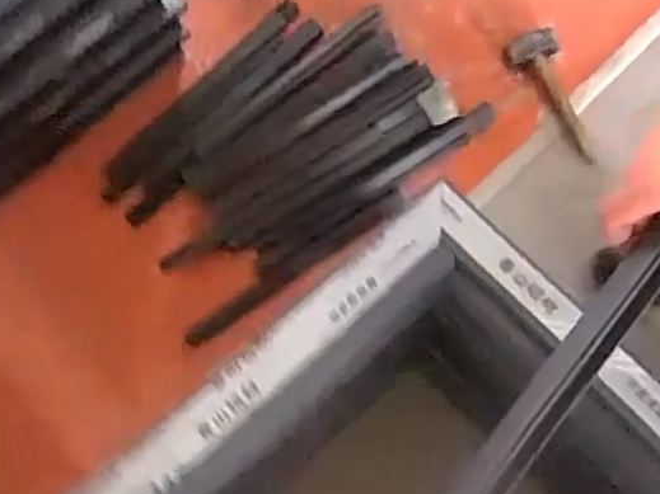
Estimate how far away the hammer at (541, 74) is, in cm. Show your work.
Edge pixels: (543, 27), (588, 164)
True span across the view: about 26.6 cm
Apparent span = sqrt((588 - 543)^2 + (164 - 27)^2) = 144 px
Focal length: about 790 px
Distance from the camera = focal length * true span / apparent span = 790 * 26.6 / 144 = 145.9 cm
